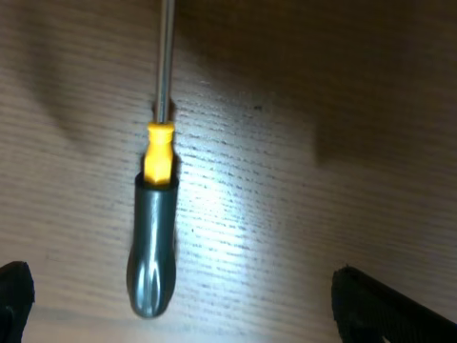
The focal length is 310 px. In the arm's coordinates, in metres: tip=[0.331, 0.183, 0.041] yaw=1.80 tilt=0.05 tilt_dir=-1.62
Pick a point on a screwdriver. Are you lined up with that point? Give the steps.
Screwdriver: at (152, 267)
Going straight down, the gripper lands at: (186, 199)
Offset right in the image ≈ -0.014 m
Offset up in the image ≈ -0.024 m
Image right, in the arm's axes = (cos(yaw), sin(yaw)) = (cos(1.80), sin(1.80)) = (-0.227, 0.974)
Image up, in the arm's axes = (-sin(yaw), cos(yaw)) = (-0.974, -0.227)
Move = offset right × image right + offset up × image up = -0.014 × (-0.227, 0.974) + (-0.024) × (-0.974, -0.227) = (0.027, -0.008) m
New position = tip + move = (0.331, 0.183) + (0.027, -0.008) = (0.358, 0.175) m
Length of the move = √(0.027² + (-0.008)²) = 0.028 m
Lined up (within 0.02 m)? 0.028 ≥ 0.02, so no
